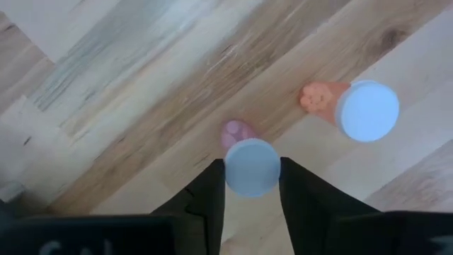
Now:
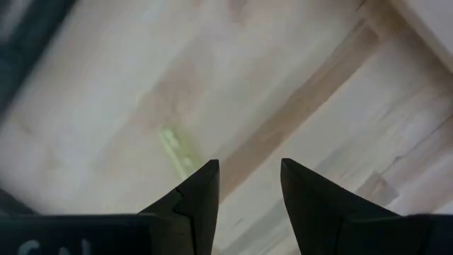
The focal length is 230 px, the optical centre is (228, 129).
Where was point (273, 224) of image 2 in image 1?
[152, 14]
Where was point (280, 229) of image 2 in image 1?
[164, 25]
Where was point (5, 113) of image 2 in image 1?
out of view
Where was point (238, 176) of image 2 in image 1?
out of view
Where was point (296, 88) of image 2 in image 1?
out of view
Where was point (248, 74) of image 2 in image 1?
out of view
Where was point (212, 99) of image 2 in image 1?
out of view
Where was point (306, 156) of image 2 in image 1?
out of view
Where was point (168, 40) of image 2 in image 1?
out of view
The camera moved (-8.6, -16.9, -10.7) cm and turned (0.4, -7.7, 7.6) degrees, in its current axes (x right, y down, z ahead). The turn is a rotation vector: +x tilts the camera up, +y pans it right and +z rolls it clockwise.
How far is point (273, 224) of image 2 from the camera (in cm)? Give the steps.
In image 1: (152, 14)
Lens distortion: small
With the camera's turn undone = (152, 14) rotated by (-0.4, 7.7, -7.6) degrees = (171, 29)
Parallax in y = 29 - 224 = -195 px
Pixels from centre = 29 - 129 = -100 px
Depth = (focal length * move down - pixels from centre * move ahead) / parallax = (230 * (-16.9) - (-100) * (-10.7)) / (-195) = (-3887 - 1070) / (-195) = -4957 / (-195) = 25.4 cm
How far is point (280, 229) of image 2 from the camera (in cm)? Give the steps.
In image 1: (164, 25)
Lens distortion: small
With the camera's turn undone = (164, 25) rotated by (-0.4, 7.7, -7.6) degrees = (184, 37)
Parallax in y = 37 - 229 = -192 px
Pixels from centre = 37 - 129 = -92 px
Depth = (focal length * move down - pixels from centre * move ahead) / parallax = (230 * (-16.9) - (-92) * (-10.7)) / (-192) = (-3887 - 984.4) / (-192) = -4871.4 / (-192) = 25.4 cm
